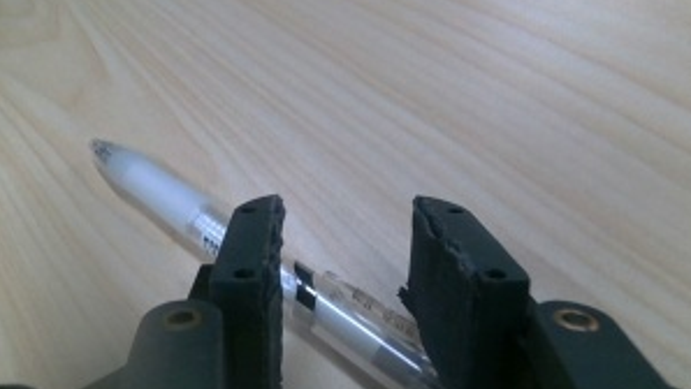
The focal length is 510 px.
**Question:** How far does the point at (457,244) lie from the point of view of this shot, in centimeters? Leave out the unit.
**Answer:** 8.1

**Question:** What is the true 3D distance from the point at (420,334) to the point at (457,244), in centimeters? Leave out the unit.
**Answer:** 3.7

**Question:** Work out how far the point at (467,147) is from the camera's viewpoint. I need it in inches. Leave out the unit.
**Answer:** 5.9

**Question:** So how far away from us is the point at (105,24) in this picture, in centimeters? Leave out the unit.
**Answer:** 21.2

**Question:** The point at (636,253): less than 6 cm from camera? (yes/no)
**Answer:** No

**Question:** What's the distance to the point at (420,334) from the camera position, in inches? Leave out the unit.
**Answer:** 4.3

